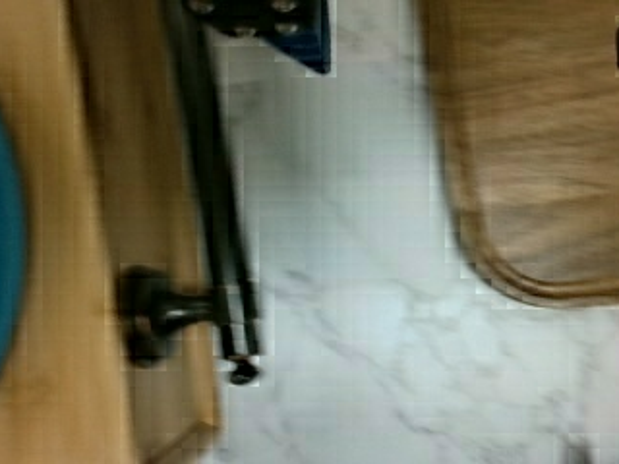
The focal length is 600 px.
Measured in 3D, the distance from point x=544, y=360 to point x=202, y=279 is 0.220 meters.
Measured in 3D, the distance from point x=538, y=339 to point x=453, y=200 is 0.101 meters.
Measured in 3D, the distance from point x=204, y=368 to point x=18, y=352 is 0.126 meters.
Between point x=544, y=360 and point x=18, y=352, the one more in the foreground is point x=18, y=352.
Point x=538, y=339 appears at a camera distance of 0.359 meters.
